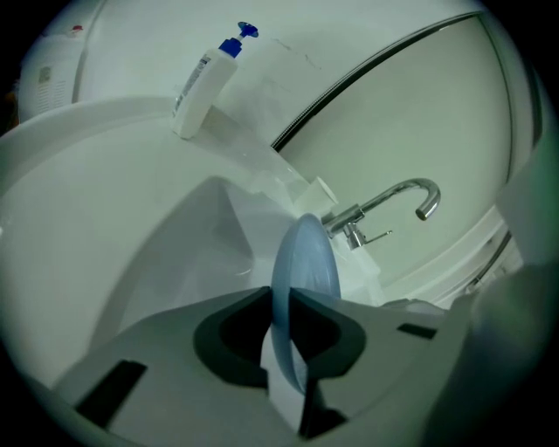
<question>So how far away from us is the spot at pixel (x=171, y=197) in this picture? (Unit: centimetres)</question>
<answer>~11.1cm</answer>
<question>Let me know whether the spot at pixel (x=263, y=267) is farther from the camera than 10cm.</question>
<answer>Yes</answer>
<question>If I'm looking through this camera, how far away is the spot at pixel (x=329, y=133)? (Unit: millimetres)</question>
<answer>~356mm</answer>
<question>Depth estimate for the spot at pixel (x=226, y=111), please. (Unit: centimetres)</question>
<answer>~21.8cm</answer>
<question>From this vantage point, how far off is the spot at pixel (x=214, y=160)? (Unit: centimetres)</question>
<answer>~19.2cm</answer>
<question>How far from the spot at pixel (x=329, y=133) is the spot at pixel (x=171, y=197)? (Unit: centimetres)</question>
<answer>~44.9cm</answer>
